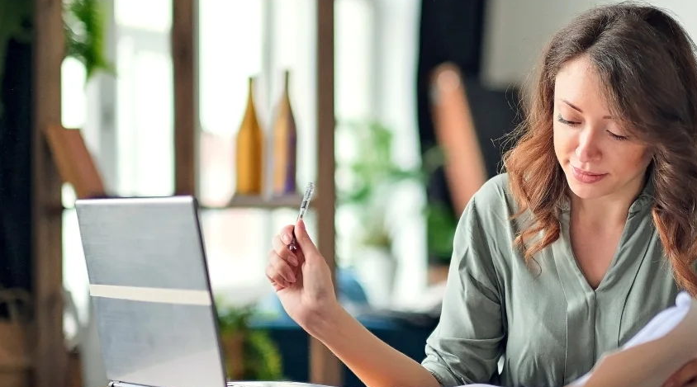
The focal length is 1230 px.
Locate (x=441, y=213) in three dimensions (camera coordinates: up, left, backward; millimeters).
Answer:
(-100, -468, -6171)

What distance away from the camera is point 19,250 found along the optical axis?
3.09m

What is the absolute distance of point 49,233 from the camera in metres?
3.05

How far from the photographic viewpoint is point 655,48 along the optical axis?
5.54ft

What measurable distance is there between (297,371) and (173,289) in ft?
9.55

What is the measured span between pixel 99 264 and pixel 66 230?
2442mm

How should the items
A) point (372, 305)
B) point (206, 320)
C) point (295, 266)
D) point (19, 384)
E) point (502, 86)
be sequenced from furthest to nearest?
point (502, 86), point (372, 305), point (19, 384), point (295, 266), point (206, 320)

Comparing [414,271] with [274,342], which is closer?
[274,342]

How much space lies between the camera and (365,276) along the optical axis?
594cm

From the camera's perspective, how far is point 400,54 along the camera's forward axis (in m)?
6.57

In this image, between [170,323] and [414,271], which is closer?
[170,323]

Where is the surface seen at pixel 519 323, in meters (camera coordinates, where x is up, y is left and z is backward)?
(-0.19, -0.25, -1.81)

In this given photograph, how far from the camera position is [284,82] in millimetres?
3398

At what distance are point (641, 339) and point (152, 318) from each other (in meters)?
0.54

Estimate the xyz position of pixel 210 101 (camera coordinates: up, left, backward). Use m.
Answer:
(0.37, 0.56, -5.05)

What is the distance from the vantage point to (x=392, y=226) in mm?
6158

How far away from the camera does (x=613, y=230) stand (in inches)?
70.7

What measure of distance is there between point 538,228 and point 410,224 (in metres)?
4.74

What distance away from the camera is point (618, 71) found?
1.66 metres

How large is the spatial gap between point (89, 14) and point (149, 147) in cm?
136

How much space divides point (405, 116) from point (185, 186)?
3439 millimetres

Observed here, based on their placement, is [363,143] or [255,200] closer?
[255,200]

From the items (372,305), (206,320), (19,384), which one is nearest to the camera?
(206,320)
